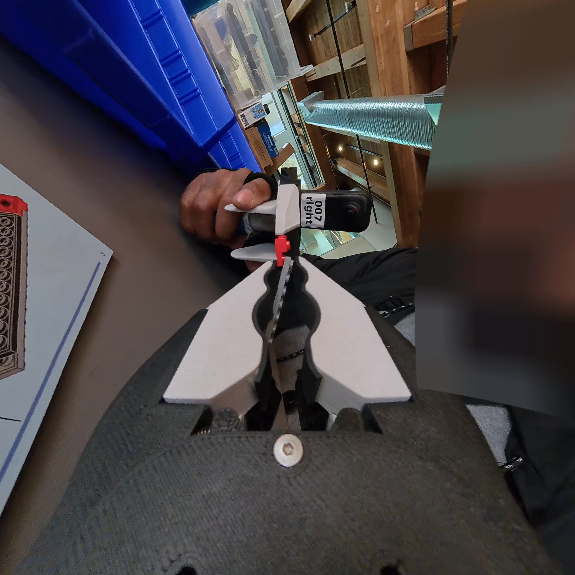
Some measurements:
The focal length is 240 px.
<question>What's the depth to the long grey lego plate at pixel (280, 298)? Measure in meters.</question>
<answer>Roughly 0.135 m</answer>
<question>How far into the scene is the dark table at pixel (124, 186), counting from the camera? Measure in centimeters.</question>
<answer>Roughly 19.2 cm</answer>
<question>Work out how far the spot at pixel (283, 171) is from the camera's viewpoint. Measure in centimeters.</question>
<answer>Roughly 21.1 cm</answer>
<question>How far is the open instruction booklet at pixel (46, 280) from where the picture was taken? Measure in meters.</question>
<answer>Roughly 0.101 m</answer>
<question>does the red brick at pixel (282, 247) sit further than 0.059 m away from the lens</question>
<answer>Yes</answer>
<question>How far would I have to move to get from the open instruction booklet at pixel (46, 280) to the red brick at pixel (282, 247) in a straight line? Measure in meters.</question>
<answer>Roughly 0.107 m</answer>
